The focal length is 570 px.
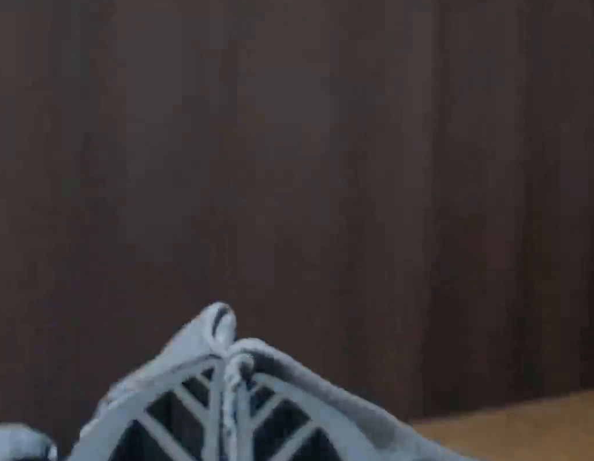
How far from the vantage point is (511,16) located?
3.419ft

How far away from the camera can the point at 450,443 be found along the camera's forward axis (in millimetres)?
416

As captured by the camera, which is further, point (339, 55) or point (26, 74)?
point (339, 55)

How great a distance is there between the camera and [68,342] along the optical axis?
2.779ft

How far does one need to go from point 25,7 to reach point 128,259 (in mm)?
413

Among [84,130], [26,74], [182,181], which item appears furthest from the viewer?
[182,181]

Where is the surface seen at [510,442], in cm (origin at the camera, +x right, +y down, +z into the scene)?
(16.0, 15.7, 42.1)

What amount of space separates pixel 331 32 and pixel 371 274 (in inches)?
16.76

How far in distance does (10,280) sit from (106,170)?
0.731 feet

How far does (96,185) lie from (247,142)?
0.843 feet

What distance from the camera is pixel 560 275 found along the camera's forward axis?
44.45 inches

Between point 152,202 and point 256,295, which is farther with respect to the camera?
point 256,295

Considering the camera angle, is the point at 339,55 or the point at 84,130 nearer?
the point at 84,130

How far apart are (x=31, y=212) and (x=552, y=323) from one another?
3.237 ft

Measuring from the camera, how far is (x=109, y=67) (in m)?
0.843

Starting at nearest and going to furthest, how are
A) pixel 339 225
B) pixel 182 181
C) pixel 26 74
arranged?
1. pixel 26 74
2. pixel 182 181
3. pixel 339 225

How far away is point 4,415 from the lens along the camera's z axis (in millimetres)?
800

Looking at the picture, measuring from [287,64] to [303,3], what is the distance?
0.106 metres

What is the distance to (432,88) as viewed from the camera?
987 millimetres

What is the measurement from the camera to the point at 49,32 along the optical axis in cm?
78.4

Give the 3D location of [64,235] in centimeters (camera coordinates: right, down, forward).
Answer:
(-35.3, 1.1, 82.8)

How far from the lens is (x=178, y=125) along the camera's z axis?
889 millimetres

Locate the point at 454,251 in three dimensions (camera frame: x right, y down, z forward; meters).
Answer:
(0.289, 0.038, 1.045)
